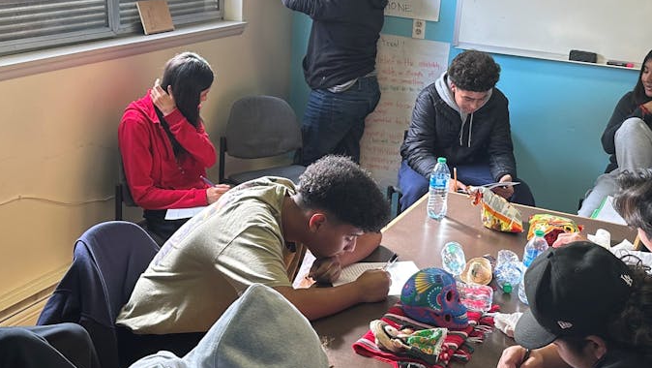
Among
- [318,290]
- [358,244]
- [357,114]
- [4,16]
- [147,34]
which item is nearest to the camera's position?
[318,290]

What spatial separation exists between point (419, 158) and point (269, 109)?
876 mm

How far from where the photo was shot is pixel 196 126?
344cm

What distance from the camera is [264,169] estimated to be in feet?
13.3

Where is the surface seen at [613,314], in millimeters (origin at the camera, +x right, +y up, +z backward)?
(510, -230, -1440)

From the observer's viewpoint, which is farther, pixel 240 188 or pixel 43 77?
pixel 43 77

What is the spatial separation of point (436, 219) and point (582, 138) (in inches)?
74.8

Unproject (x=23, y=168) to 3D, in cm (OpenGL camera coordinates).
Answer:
(-117, 6, -319)

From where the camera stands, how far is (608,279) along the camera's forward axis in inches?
57.2

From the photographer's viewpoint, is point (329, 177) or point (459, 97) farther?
point (459, 97)

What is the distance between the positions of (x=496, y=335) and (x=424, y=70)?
2.85m

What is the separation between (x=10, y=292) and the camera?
3.26 meters

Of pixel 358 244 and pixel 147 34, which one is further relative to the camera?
pixel 147 34

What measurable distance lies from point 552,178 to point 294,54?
5.57 feet

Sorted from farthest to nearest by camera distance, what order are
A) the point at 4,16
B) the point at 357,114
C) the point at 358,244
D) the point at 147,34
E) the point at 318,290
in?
the point at 357,114
the point at 147,34
the point at 4,16
the point at 358,244
the point at 318,290

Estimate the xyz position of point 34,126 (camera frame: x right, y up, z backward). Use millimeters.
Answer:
(-1126, 223, -3192)

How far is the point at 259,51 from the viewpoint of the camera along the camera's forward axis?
466 cm

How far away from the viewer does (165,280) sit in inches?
82.3

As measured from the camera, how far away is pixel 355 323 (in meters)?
2.01

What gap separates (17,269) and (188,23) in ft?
5.08

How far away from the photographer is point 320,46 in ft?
14.8

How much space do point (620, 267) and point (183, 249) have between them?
3.48 ft

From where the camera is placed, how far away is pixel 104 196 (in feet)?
12.0
